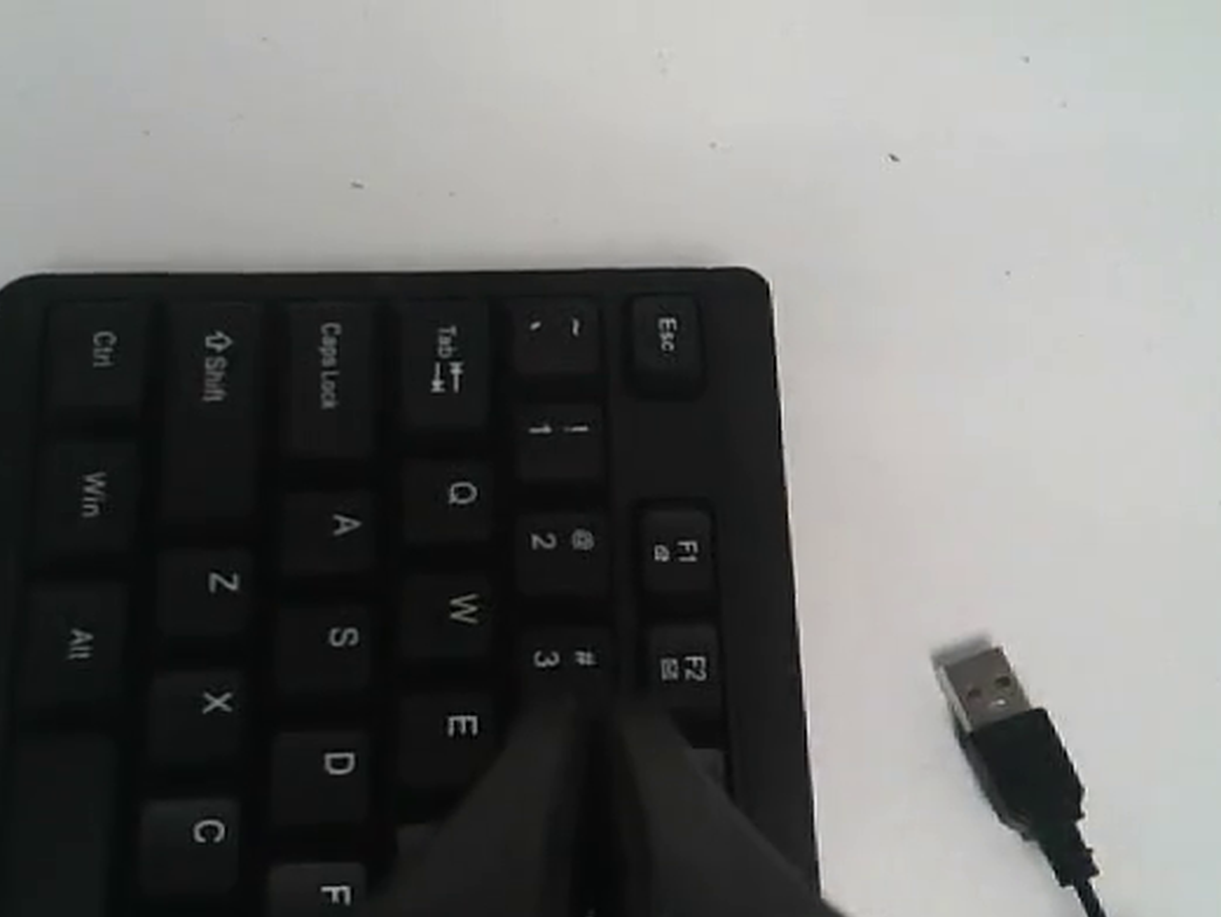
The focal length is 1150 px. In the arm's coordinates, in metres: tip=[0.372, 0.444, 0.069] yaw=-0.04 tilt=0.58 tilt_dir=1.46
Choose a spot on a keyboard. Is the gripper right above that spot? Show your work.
Keyboard: pixel (277, 532)
Going straight down, the gripper lands at: (557, 812)
Offset right in the image: about -0.047 m
Offset up in the image: about 0.044 m
Image right, in the arm's axes = (cos(yaw), sin(yaw)) = (cos(-0.04), sin(-0.04)) = (0.999, -0.040)
Image up, in the arm's axes = (-sin(yaw), cos(yaw)) = (0.040, 0.999)
Move = offset right * image right + offset up * image up = -0.047 * (0.999, -0.040) + 0.044 * (0.040, 0.999) = (-0.045, 0.046) m
New position = tip + move = (0.372, 0.444) + (-0.045, 0.046) = (0.327, 0.490) m
Length of the move = sqrt((-0.045)^2 + 0.046^2) = 0.064 m
Lined up (within 0.02 m)? 0.064 >= 0.02, so no
